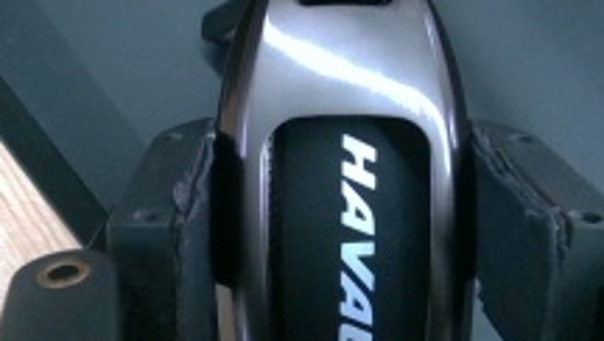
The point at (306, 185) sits 8.4 cm from the camera.
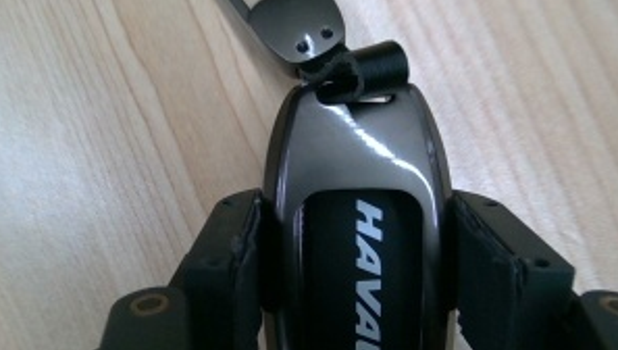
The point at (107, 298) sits 11.8 cm from the camera.
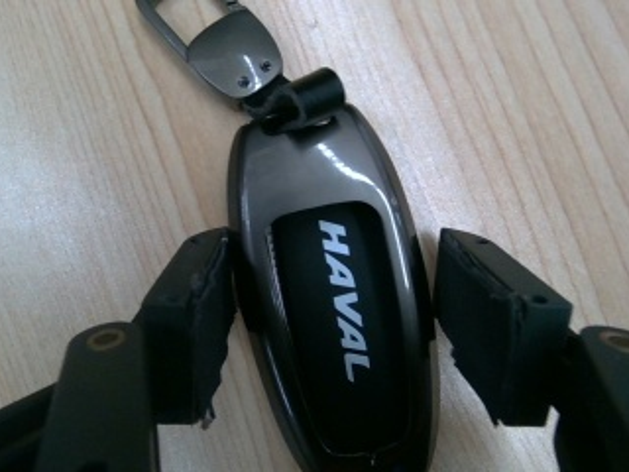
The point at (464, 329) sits 8.2 cm from the camera.
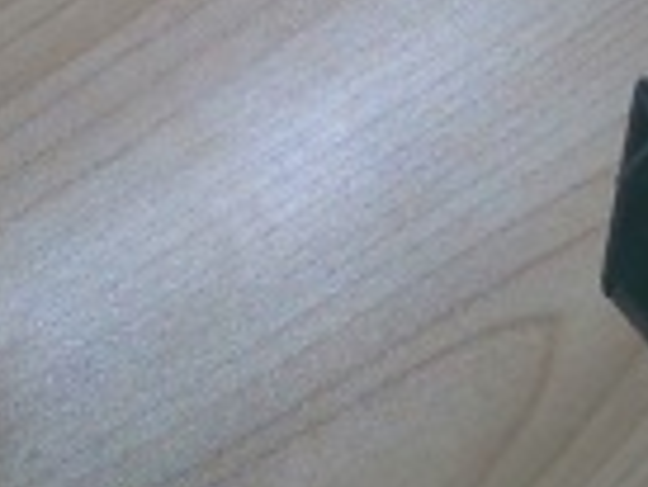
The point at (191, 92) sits 15.2 cm from the camera.
